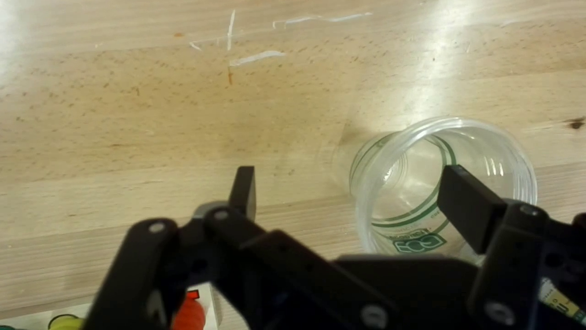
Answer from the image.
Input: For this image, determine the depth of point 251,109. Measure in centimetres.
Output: 26.1 centimetres
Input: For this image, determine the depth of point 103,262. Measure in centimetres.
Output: 27.0 centimetres
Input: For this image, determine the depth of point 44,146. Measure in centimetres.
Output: 24.6 centimetres
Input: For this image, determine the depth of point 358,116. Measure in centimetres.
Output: 27.6 centimetres
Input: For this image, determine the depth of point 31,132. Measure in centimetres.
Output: 24.3 centimetres
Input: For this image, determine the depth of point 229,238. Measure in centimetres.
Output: 9.7 centimetres
